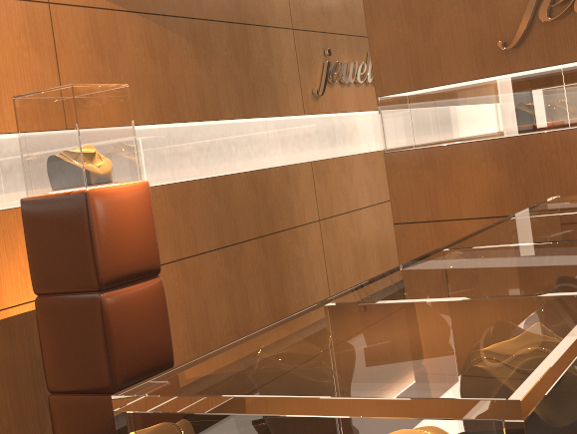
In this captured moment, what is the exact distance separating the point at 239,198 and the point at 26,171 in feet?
7.92

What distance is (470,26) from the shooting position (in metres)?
5.69

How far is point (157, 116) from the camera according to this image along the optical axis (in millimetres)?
5930

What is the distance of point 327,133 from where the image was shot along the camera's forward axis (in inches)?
312

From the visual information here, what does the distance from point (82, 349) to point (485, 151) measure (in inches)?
114

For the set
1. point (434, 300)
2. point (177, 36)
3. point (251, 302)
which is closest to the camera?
point (434, 300)

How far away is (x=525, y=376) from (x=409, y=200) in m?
5.20

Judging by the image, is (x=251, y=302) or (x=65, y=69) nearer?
(x=65, y=69)

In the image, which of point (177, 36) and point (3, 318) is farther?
point (177, 36)

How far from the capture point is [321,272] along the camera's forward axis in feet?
25.0

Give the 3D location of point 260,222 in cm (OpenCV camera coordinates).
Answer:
(-21, 4, 687)

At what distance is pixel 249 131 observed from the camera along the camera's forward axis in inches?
270

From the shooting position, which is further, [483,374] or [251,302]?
[251,302]

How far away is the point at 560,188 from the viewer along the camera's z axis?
545 cm

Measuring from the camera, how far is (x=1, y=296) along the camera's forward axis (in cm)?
475

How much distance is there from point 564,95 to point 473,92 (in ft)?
2.09

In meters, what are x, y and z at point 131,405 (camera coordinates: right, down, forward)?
(-0.22, 0.26, 1.27)

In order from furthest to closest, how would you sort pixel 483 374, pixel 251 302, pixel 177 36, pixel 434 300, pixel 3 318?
pixel 251 302 > pixel 177 36 > pixel 3 318 > pixel 434 300 > pixel 483 374

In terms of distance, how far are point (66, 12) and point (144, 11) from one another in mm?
725

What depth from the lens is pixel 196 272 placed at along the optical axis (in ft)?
20.2

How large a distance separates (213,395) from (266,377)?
0.09 m

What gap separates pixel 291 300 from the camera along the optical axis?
7160 mm

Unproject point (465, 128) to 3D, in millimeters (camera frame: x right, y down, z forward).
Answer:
(1188, -593, 5839)
